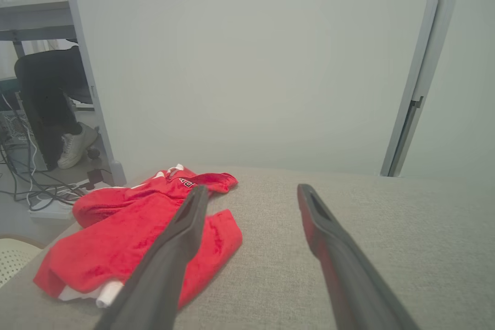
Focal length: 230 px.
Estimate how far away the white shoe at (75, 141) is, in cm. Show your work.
True size ~ 27.9 cm
Opposite edges: (57, 164), (88, 126)
Size in the image = sqrt((88 - 57)**2 + (164 - 126)**2) = 49 px
Depth = focal length * true size / size in the image = 230 * 27.9 / 49 = 131.0 cm
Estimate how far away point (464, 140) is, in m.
0.697
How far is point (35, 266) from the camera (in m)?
0.261
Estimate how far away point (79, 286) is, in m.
0.196
